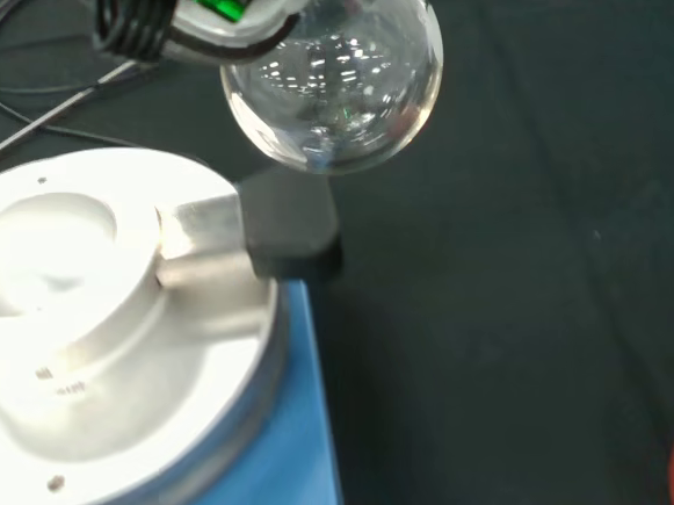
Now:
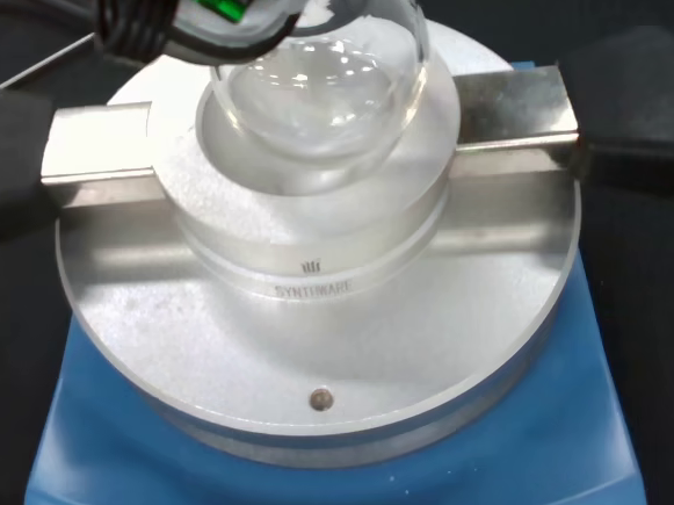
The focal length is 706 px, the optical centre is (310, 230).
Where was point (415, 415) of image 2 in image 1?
[134, 483]
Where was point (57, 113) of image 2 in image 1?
out of view
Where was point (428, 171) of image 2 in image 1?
[128, 285]
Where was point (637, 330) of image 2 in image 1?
[401, 383]
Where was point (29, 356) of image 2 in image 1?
out of view
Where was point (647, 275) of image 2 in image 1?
[410, 335]
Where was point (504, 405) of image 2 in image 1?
[240, 465]
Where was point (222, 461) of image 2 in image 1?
out of view
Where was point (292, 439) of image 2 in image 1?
out of view
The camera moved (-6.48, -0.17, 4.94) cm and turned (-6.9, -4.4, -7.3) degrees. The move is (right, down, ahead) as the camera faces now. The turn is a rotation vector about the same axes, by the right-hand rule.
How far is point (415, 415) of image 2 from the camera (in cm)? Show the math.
Same point in image 1: (134, 483)
Lens distortion: small
Corrected for the turn = (134, 483) rotated by (6.9, 4.4, 7.3) degrees = (172, 368)
Parallax in x = 172 - 415 = -243 px
Pixels from centre = 172 - 310 = -138 px
Depth = (focal length × move right - pixels from centre × move ahead) / parallax = (706 × (-6.48) - (-138) × 4.94) / (-243) = (-4574.88 - (-681.72)) / (-243) = -3893.16 / (-243) = 16.0 cm
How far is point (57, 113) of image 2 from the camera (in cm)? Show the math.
Same point in image 1: out of view, so can't triangulate
Depth ≈ 18.8 cm
